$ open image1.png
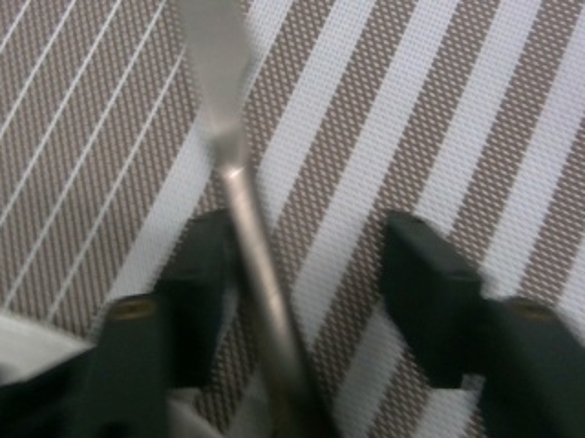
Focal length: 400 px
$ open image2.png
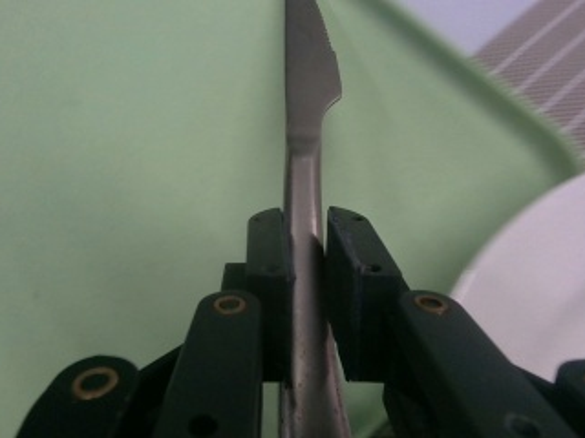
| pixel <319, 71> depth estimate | 17 centimetres. |
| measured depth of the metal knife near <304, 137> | 15 centimetres. |
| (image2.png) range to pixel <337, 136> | 17 centimetres. |
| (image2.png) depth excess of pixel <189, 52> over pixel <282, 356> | 11 centimetres. |
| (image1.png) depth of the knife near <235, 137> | 11 centimetres. |
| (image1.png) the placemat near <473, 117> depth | 12 centimetres. |
